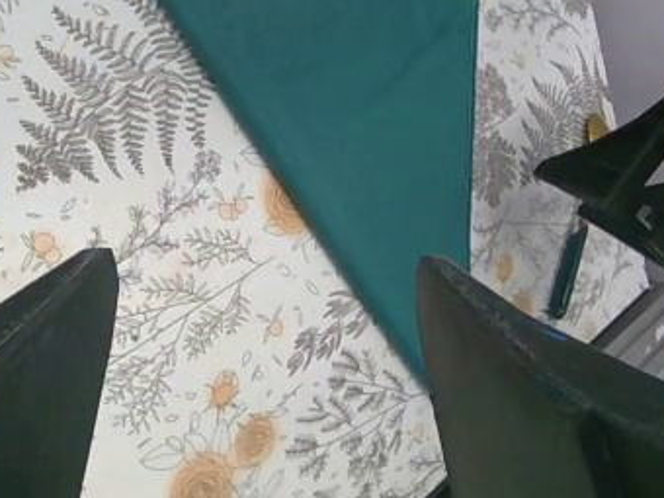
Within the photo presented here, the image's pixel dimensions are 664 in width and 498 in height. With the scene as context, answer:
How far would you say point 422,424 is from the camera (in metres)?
0.543

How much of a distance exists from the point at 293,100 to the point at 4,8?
172mm

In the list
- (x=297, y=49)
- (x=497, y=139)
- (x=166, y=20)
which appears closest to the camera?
(x=166, y=20)

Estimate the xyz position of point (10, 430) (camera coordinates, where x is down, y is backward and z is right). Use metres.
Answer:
(0.022, -0.092, -0.039)

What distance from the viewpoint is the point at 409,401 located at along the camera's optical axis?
1.748 ft

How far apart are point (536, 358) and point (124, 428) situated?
0.331 m

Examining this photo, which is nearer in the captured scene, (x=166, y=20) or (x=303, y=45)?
(x=166, y=20)

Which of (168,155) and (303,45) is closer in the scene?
(168,155)

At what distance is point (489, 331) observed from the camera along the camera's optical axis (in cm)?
10.6

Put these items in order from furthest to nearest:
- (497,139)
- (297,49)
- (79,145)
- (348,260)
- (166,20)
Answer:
(497,139)
(348,260)
(297,49)
(166,20)
(79,145)

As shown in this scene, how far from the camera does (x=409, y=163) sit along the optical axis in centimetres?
51.6

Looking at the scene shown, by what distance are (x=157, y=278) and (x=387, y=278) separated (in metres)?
0.166

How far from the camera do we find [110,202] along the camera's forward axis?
376 mm

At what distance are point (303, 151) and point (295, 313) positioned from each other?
0.096 m

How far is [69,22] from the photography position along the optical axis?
355 millimetres

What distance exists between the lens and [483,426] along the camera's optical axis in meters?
0.108

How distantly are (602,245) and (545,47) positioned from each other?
0.184m

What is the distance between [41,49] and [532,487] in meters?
0.326

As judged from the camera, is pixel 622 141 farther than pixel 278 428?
Yes

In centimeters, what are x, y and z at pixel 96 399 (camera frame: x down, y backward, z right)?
(2.7, -13.7, -4.2)

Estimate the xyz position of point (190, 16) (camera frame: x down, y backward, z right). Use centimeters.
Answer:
(-12.4, -39.5, -7.6)

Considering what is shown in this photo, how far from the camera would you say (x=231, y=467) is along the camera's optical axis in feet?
1.433

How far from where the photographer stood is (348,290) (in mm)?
489
